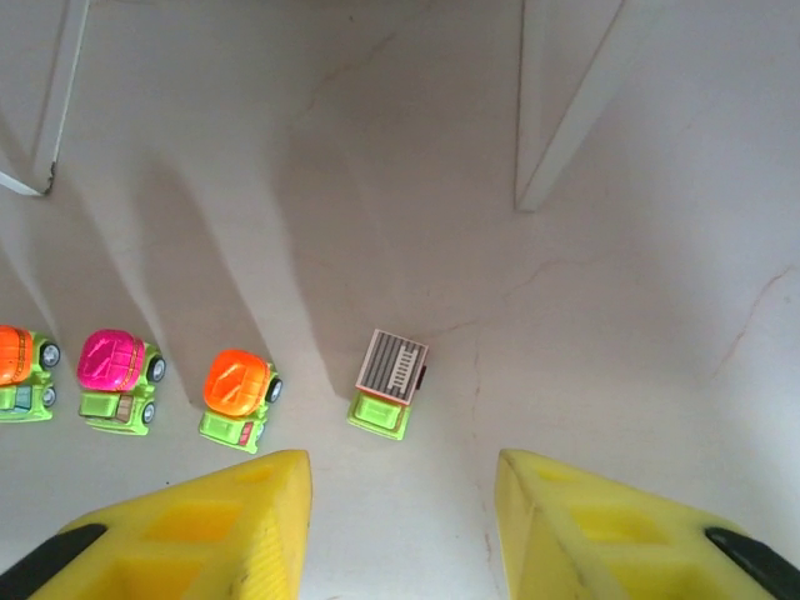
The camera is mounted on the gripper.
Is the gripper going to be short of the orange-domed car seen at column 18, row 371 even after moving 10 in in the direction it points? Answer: Nope
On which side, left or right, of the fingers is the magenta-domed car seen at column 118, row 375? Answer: Left
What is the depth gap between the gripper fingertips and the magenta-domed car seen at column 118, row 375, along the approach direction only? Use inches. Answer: 4.7 in
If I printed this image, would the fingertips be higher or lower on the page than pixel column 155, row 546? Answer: Higher
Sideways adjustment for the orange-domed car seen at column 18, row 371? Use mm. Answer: Left by 190 mm
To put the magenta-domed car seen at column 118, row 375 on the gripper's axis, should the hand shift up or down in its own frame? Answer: Down
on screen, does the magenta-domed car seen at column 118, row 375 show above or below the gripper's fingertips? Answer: Above
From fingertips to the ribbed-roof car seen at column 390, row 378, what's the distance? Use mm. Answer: 129 mm
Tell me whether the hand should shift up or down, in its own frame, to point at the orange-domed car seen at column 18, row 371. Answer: Down
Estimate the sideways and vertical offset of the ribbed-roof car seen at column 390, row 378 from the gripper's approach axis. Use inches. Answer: Left by 0.2 in and down by 2.3 in
